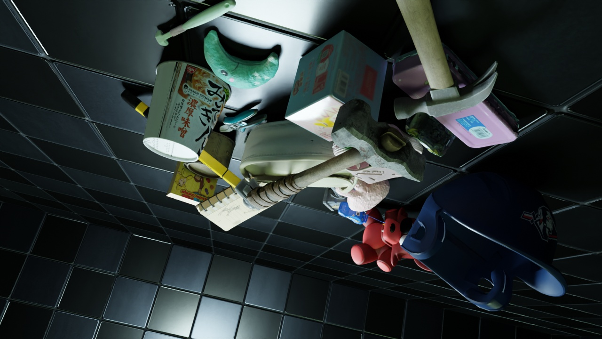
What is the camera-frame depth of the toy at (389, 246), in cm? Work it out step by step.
Opposite edges: (366, 212), (430, 271)
True size across the view ≈ 20.6 cm
Size in pixels = √((430 - 366)² + (271 - 212)²) = 87 px
Focal length ≈ 430 px
Distance = focal length · true size / size in pixels = 430 · 20.6 / 87 = 101.8 cm
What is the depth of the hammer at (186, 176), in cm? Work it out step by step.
Opposite edges: (121, 95), (234, 147)
True size across the view ≈ 22.5 cm
Size in pixels = √((234 - 121)² + (147 - 95)²) = 124 px
Distance = focal length · true size / size in pixels = 430 · 22.5 / 124 = 78.0 cm
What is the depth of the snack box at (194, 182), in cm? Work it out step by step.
Opposite edges: (171, 179), (214, 193)
True size across the view ≈ 9.9 cm
Size in pixels = √((214 - 171)² + (193 - 179)²) = 45 px
Distance = focal length · true size / size in pixels = 430 · 9.9 / 45 = 94.6 cm
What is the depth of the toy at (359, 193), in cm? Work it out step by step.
Opposite edges: (346, 201), (389, 185)
True size across the view ≈ 9.6 cm
Size in pixels = √((389 - 346)² + (201 - 185)²) = 46 px
Distance = focal length · true size / size in pixels = 430 · 9.6 / 46 = 89.7 cm
